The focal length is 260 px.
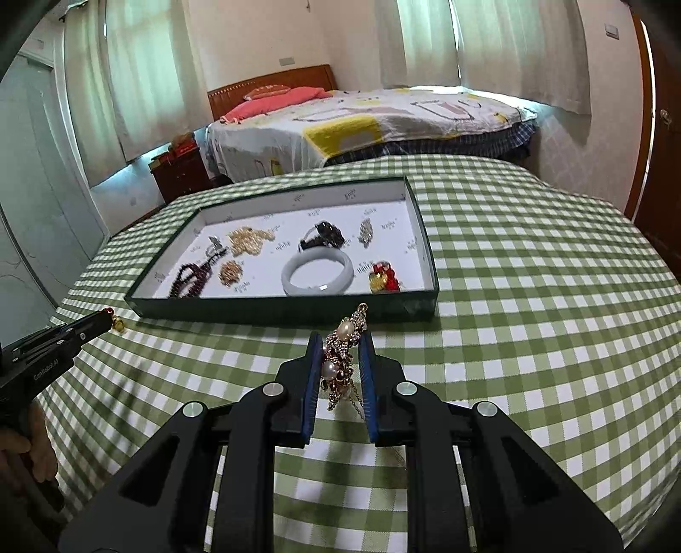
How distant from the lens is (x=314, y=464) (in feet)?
0.420

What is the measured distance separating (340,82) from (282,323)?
2.967 m

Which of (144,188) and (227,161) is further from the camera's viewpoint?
(144,188)

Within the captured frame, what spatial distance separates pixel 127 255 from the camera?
0.404 meters

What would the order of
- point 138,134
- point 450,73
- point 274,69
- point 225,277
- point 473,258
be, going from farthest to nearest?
1. point 274,69
2. point 138,134
3. point 450,73
4. point 225,277
5. point 473,258

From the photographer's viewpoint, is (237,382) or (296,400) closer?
(296,400)

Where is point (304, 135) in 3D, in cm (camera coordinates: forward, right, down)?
(56.0, -8.7, -33.3)

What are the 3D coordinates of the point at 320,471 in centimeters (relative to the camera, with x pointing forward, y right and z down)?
(12.4, -1.2, 11.7)

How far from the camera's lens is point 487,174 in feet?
1.414

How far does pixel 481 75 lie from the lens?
3.594 feet

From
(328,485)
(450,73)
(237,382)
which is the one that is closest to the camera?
(328,485)

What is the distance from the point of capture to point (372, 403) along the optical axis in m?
0.073

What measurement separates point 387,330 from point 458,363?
0.060 metres

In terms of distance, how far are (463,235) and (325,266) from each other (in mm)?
157

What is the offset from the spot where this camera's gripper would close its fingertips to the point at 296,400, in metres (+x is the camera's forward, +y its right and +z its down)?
(-0.057, -0.015, 0.002)

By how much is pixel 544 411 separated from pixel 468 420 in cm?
12.4

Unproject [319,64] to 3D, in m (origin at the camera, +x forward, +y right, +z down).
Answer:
(2.194, -0.240, -2.309)

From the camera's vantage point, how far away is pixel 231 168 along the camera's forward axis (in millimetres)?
1434

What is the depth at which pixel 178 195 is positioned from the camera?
185.5cm

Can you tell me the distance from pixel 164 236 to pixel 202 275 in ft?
0.777

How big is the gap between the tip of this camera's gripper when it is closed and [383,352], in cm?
6.4

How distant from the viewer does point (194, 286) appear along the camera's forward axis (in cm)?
26.5

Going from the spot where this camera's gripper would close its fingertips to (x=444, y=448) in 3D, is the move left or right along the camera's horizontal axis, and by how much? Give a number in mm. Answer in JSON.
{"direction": "right", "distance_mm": 24}

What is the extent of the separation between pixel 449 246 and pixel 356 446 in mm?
210

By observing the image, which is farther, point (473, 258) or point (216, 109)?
point (216, 109)

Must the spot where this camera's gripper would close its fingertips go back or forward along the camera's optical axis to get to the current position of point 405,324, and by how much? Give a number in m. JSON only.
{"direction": "forward", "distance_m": 0.069}

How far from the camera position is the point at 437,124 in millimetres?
731
